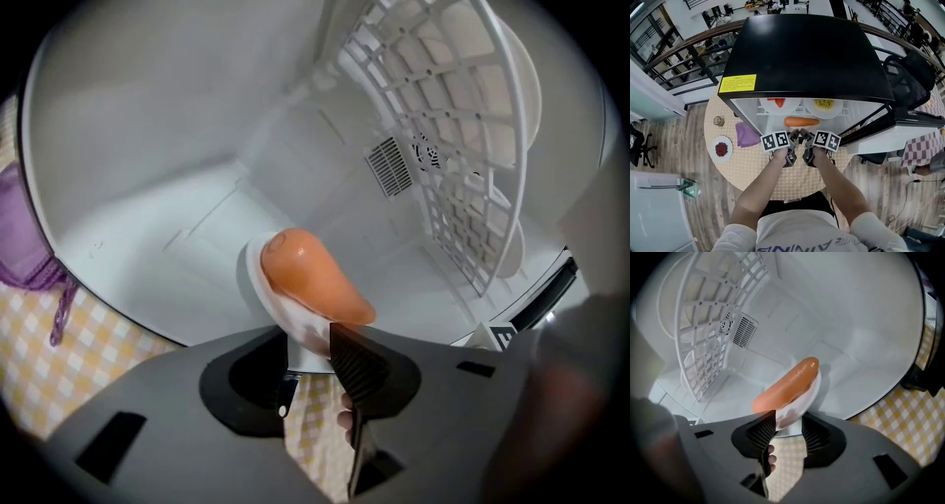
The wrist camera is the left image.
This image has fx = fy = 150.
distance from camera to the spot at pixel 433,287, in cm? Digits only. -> 20.7
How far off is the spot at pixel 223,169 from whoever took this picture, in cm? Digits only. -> 14.1
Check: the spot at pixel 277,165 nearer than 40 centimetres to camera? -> Yes.
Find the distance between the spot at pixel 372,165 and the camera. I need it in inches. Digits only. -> 7.2
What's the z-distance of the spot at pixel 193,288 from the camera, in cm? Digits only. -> 6.9
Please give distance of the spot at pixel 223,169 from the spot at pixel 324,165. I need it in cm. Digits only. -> 12.5
